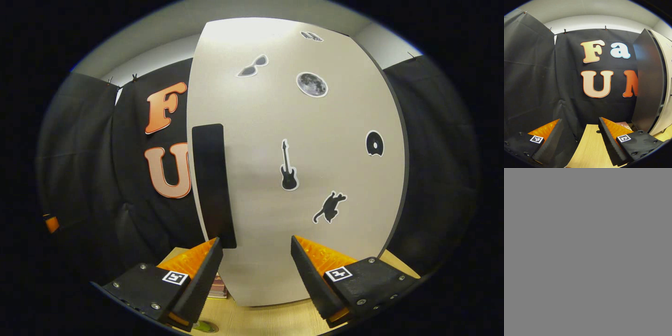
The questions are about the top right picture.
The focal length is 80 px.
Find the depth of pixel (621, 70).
Approximately 781 mm.

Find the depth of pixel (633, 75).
Approximately 738 mm.

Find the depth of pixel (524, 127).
Approximately 311 mm.

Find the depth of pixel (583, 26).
Approximately 838 mm.

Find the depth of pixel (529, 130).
Approximately 346 mm.

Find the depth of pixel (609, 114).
Approximately 829 mm.

